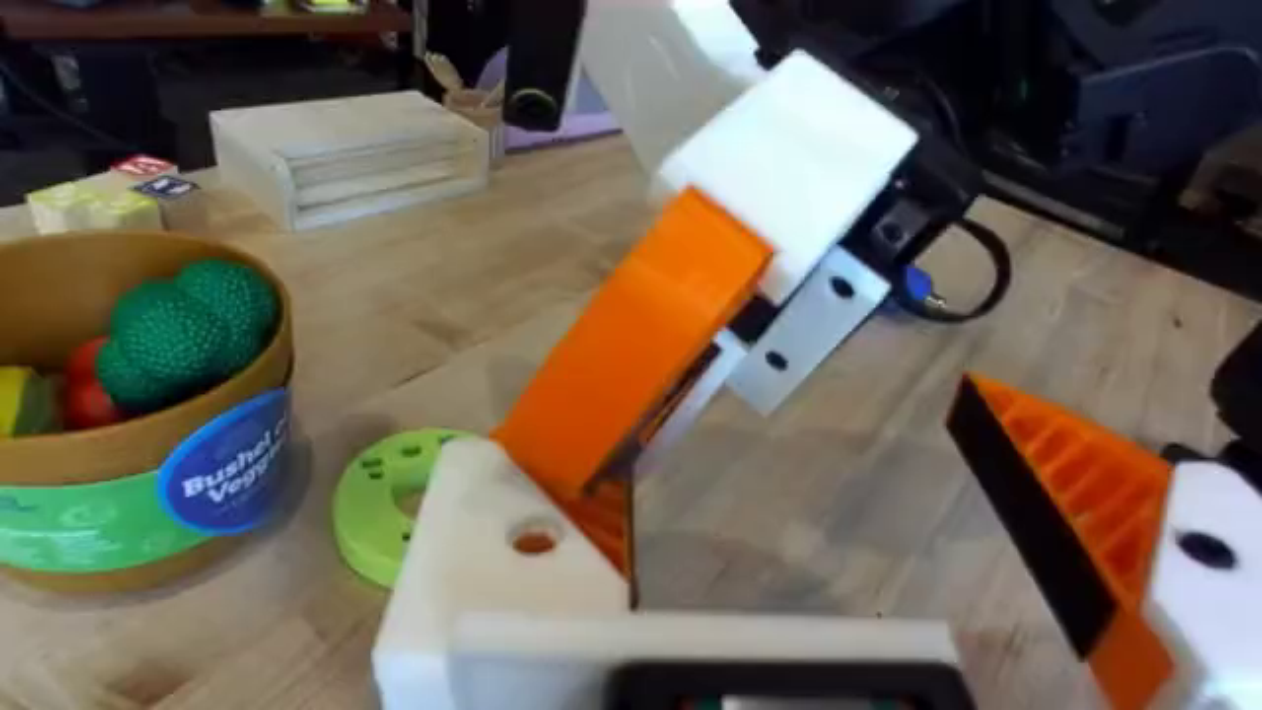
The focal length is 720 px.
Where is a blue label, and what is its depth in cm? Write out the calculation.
Pixel: (221, 470)
Edges: (167, 506), (285, 447)
Span in the image = √((285 - 167)² + (506 - 447)²) = 132 px
True span ≈ 5.0 cm
Depth = focal length × true span / span in the image = 720 × 5.0 / 132 = 27.3 cm
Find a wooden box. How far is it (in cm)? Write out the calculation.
Pixel: (336, 160)
Edges: (220, 174), (487, 145)
Span in the image = √((487 - 220)² + (174 - 145)²) = 269 px
True span ≈ 21.1 cm
Depth = focal length × true span / span in the image = 720 × 21.1 / 269 = 56.5 cm
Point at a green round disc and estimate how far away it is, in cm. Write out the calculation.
Pixel: (383, 482)
Edges: (349, 564), (419, 430)
Span in the image = √((419 - 349)² + (564 - 430)²) = 151 px
True span ≈ 7.5 cm
Depth = focal length × true span / span in the image = 720 × 7.5 / 151 = 35.8 cm
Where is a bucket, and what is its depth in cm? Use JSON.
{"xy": [93, 539], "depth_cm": 25.6}
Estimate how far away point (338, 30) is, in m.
1.373
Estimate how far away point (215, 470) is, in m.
0.267
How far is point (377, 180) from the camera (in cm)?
58.0
